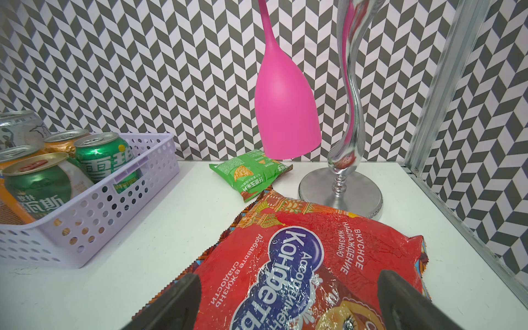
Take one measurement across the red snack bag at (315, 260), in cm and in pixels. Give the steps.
True size ≈ 26.2 cm
Opposite edges: (205, 260), (426, 260)
Size in the image = 426 − 205 = 221 px
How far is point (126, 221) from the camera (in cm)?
30.2
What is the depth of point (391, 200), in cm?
34.2
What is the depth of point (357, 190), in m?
0.330
